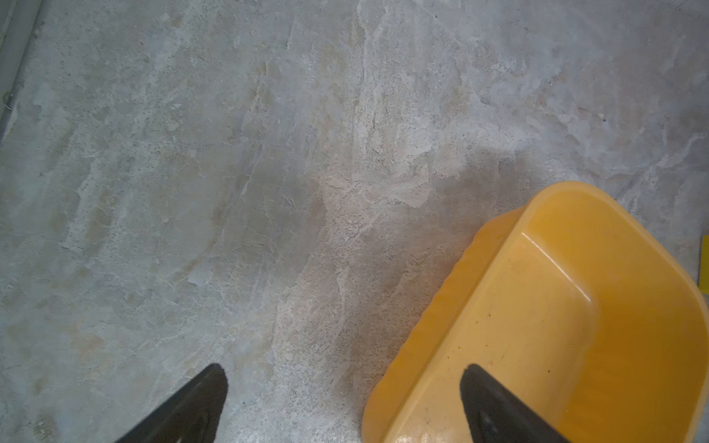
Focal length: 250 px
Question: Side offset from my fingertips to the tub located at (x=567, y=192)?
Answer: right: 0.154 m

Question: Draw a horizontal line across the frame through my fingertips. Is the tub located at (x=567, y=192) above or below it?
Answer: above

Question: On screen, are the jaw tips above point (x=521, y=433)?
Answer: yes

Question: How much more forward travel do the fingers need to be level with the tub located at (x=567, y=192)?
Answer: 0.101 m

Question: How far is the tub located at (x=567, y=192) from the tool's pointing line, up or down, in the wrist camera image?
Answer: up: 0.034 m

